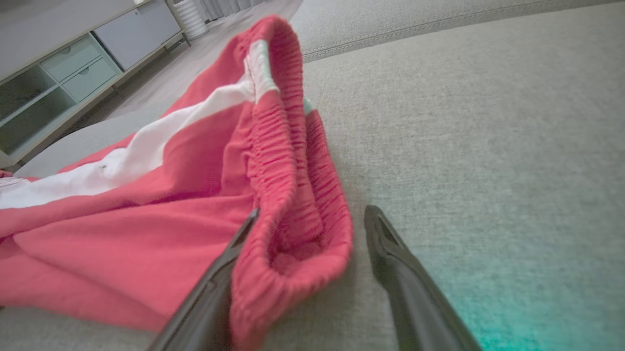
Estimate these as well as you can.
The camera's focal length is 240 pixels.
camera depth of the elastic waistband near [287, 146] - 4in.
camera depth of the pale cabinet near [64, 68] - 58in.
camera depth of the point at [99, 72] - 66in.
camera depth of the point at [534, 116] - 4in.
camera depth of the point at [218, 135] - 4in.
